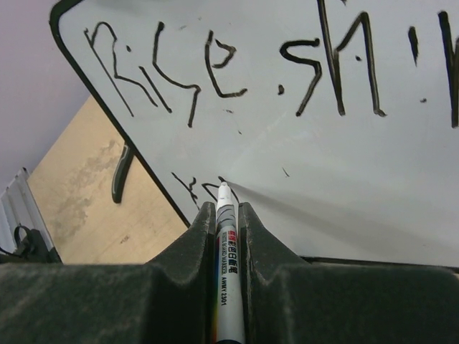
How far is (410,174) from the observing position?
14.7 centimetres

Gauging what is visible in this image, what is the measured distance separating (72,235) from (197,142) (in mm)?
337

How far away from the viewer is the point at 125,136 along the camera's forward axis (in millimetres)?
211

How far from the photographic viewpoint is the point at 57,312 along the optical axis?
3.1 cm

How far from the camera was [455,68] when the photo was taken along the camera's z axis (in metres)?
0.112

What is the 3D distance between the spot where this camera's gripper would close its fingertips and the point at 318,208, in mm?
66

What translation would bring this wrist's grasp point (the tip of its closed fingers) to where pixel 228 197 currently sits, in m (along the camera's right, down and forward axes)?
(0.000, -0.015, 0.018)

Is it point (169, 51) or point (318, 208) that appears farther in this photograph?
point (318, 208)

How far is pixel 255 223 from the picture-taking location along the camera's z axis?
0.414 ft

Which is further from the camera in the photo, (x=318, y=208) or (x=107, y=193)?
(x=107, y=193)

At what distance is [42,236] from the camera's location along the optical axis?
0.471 m

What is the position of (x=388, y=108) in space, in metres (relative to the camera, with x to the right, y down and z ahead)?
(0.068, -0.027, 0.131)

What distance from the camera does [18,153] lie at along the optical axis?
605 mm

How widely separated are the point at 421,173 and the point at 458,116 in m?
0.032

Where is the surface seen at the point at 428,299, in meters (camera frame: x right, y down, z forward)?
(0.020, 0.013, 0.031)

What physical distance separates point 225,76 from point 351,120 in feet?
0.208

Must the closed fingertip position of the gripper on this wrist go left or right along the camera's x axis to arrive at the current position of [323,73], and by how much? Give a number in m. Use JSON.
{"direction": "right", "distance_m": 0.041}

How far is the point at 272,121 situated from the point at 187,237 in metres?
0.076

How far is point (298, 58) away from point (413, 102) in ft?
0.166

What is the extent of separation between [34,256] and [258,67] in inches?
17.84

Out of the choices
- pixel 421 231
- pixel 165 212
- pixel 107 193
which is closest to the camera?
pixel 421 231

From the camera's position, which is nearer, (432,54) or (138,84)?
(432,54)

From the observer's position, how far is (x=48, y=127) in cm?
61.6

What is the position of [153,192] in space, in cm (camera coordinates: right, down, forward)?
(-9.3, 2.5, 38.2)

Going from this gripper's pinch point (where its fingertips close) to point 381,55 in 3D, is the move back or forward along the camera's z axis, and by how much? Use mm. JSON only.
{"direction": "back", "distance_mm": 29}

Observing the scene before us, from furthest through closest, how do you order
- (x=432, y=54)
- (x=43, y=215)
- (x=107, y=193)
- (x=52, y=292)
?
(x=43, y=215) → (x=107, y=193) → (x=432, y=54) → (x=52, y=292)

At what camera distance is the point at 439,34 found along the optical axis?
0.354 feet
